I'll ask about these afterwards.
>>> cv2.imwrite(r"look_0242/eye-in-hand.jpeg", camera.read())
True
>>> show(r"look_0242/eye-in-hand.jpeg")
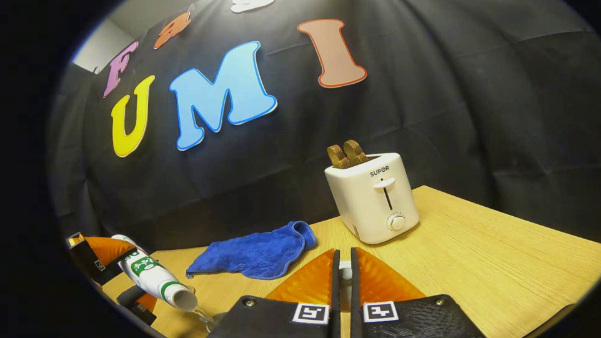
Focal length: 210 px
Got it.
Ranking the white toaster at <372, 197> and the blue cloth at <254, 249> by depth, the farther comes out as the blue cloth.
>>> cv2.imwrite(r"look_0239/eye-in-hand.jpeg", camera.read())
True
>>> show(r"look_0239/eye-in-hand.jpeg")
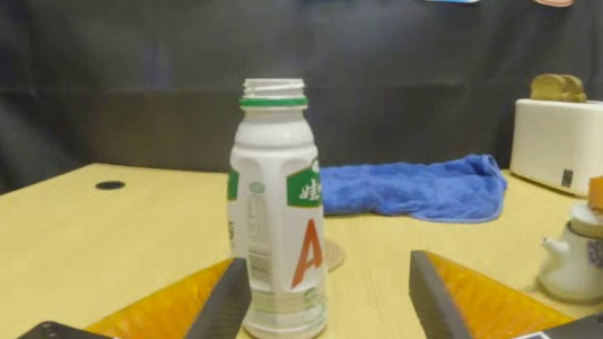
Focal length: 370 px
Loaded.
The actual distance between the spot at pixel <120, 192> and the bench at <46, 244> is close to 232 millimeters.
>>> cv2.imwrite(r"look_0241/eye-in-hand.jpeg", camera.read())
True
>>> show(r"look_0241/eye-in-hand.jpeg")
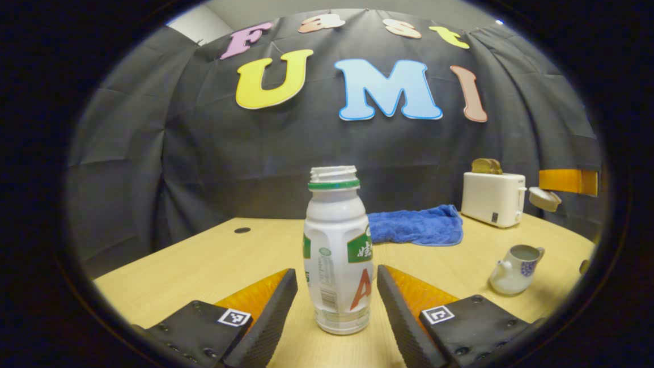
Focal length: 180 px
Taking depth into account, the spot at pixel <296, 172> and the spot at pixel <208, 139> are 460 millimeters apart.
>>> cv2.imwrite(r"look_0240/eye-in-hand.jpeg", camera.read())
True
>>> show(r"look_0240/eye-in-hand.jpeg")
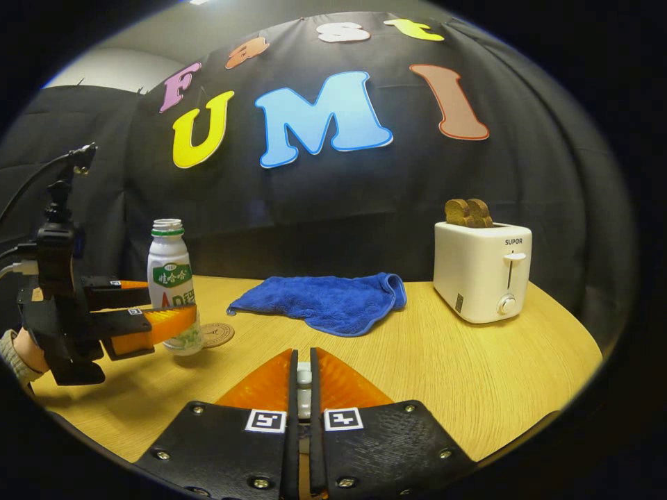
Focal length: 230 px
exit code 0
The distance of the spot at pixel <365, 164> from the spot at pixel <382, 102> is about 231 millimeters.
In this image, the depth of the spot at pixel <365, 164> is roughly 520 millimeters.
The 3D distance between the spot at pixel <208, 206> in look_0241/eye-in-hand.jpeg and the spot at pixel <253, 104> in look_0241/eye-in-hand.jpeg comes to 531 millimeters.
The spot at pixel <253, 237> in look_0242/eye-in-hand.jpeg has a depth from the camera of 500 millimeters.
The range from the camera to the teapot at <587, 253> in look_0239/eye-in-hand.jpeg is 210 millimeters.
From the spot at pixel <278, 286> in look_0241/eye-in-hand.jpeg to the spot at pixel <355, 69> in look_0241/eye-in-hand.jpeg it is 730 millimeters.
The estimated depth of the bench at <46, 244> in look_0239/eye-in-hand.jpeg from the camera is 349 millimeters.
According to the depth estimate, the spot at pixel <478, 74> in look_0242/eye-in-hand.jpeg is 317 millimeters from the camera.
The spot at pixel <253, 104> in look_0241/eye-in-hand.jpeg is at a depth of 609 millimeters.
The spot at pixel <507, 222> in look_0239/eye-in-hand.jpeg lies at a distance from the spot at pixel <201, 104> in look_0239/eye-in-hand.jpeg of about 571 millimeters.
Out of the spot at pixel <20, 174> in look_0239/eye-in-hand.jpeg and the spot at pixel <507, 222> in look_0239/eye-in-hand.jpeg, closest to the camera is the spot at pixel <507, 222> in look_0239/eye-in-hand.jpeg.
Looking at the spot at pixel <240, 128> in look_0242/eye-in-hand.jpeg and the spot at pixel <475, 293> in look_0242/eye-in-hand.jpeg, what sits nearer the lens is the spot at pixel <475, 293> in look_0242/eye-in-hand.jpeg.
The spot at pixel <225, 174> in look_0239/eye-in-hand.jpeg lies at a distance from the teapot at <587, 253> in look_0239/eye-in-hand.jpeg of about 620 millimeters.
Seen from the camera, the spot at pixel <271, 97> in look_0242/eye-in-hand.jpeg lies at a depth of 560 millimeters.
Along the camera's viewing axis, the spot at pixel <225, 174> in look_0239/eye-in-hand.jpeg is 704 millimeters out.
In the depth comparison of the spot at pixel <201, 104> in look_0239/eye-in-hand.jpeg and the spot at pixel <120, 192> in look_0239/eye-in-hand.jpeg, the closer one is the spot at pixel <120, 192> in look_0239/eye-in-hand.jpeg.
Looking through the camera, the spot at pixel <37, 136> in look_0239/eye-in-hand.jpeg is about 717 millimeters away.
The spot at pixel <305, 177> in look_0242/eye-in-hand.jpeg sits 576 millimeters from the camera.
